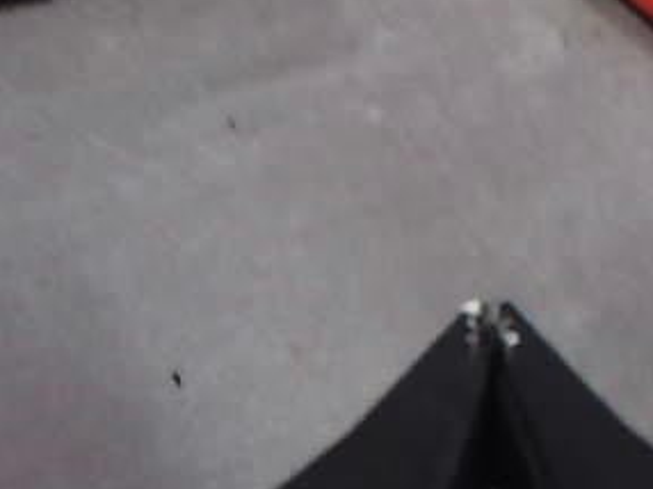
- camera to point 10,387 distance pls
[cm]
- 36.9 cm
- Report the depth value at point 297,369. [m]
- 0.390 m
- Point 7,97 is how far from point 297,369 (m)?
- 0.163 m
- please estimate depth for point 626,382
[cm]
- 41.3 cm
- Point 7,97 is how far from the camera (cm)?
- 43.6 cm
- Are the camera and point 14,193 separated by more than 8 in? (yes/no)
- yes
